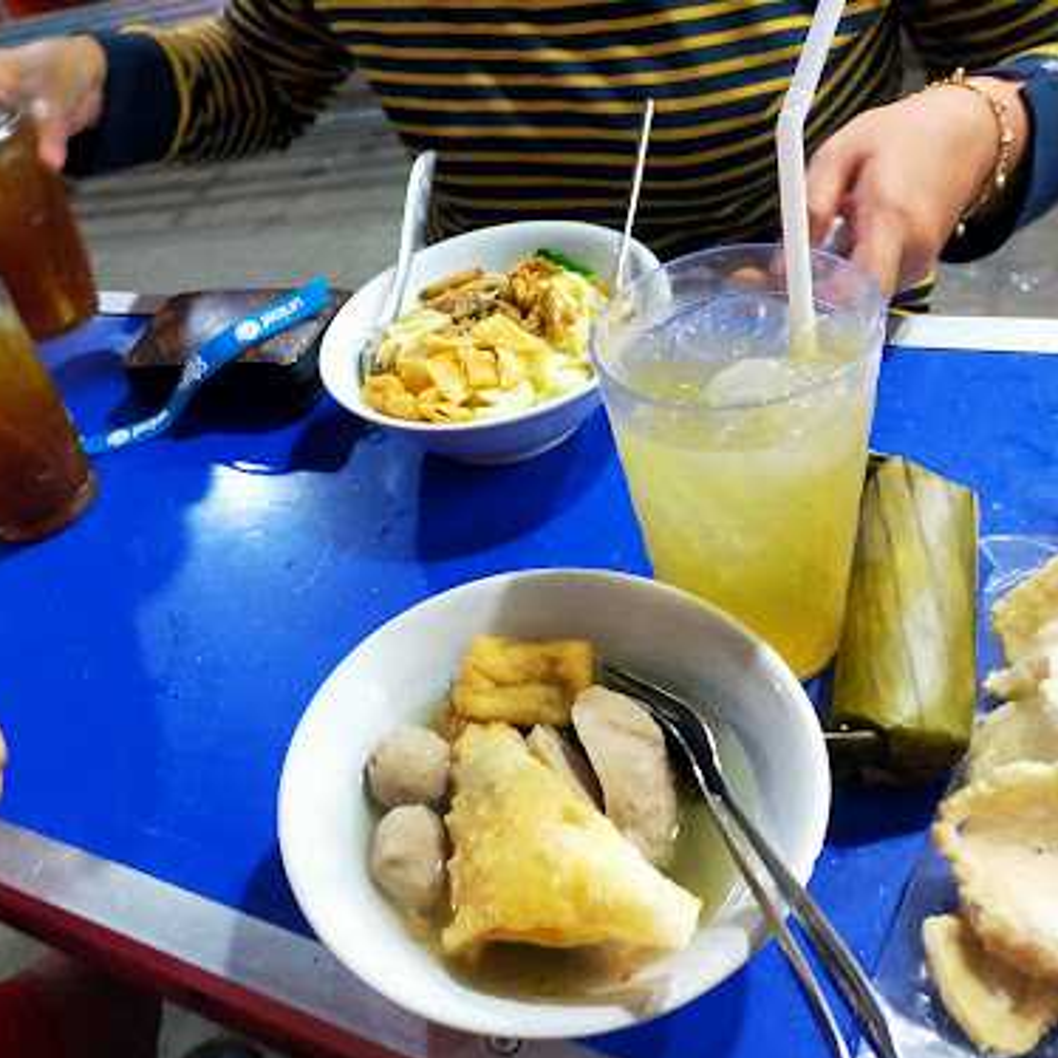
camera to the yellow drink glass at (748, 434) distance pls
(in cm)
44.3 centimetres.

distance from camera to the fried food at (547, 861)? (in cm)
40.0 centimetres.

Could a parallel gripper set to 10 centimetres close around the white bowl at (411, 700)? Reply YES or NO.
NO.

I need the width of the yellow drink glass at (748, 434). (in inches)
3.1 inches.

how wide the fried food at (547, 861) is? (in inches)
2.0 inches.

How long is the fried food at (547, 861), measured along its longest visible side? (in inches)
2.9 inches.

